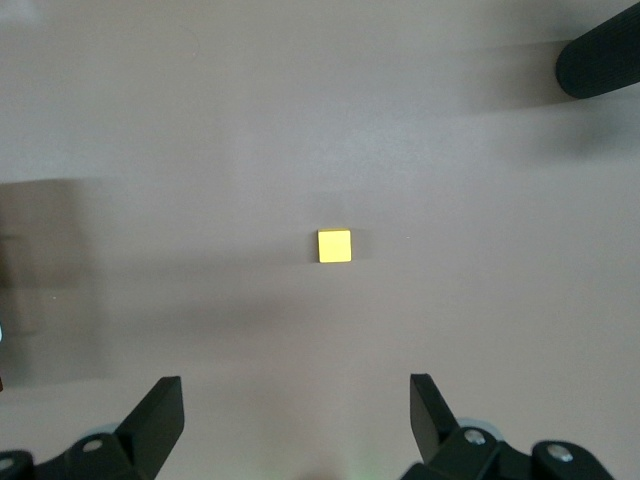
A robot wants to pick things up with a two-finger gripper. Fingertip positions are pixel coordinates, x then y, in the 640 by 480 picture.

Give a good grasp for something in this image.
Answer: [[313, 244], [354, 243]]

